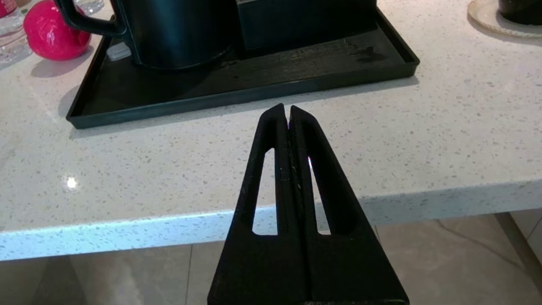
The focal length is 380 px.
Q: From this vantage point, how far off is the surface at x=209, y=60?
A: 17.3 inches
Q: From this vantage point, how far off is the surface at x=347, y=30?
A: 17.9 inches
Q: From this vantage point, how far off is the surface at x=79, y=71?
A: 18.5 inches
